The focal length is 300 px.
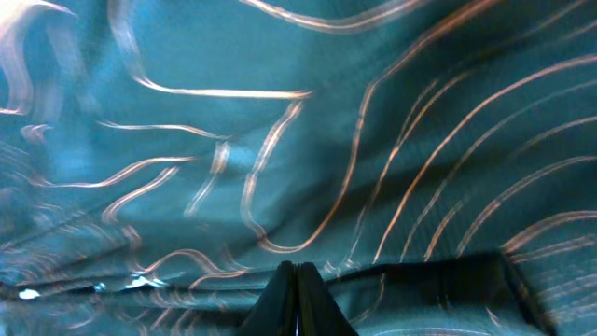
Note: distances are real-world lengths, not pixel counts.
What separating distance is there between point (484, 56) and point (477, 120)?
0.017 metres

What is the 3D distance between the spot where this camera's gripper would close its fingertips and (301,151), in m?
0.042

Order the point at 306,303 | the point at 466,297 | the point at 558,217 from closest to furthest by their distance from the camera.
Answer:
the point at 306,303, the point at 558,217, the point at 466,297

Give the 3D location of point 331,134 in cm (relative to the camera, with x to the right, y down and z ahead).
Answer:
(1.2, -1.0, 9.9)

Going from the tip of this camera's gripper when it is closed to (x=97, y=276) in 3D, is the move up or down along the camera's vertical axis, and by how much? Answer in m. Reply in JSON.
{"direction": "down", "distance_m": 0.040}

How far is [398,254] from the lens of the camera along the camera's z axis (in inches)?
4.50

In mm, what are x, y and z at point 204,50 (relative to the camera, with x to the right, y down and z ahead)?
(-30, -38, 98)

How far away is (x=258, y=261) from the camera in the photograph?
141 millimetres

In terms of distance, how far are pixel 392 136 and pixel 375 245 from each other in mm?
45

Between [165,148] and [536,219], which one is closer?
[536,219]

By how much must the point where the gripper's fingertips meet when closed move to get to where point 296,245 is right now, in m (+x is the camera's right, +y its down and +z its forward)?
(0.000, -0.001, 0.033)

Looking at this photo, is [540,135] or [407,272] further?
[407,272]

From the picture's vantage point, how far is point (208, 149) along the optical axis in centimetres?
11.9

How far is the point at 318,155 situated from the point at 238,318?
12.1cm

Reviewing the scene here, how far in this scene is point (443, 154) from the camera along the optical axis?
0.297 ft

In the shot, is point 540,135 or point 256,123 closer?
point 540,135

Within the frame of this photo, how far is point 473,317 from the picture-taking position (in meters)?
0.111

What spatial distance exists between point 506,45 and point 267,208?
93 mm

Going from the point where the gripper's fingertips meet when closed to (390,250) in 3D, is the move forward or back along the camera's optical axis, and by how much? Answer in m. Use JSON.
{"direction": "forward", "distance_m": 0.020}

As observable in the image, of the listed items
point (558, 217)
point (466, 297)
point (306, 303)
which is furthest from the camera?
point (466, 297)

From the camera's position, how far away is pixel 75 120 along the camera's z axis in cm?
13.4

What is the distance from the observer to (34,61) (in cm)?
12.3

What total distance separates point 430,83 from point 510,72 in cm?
1.8

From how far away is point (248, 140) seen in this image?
0.362 ft

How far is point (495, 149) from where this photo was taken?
0.279 ft

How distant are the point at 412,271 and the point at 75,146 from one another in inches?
6.33

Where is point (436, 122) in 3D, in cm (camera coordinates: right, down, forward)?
(4.0, -1.3, 8.7)
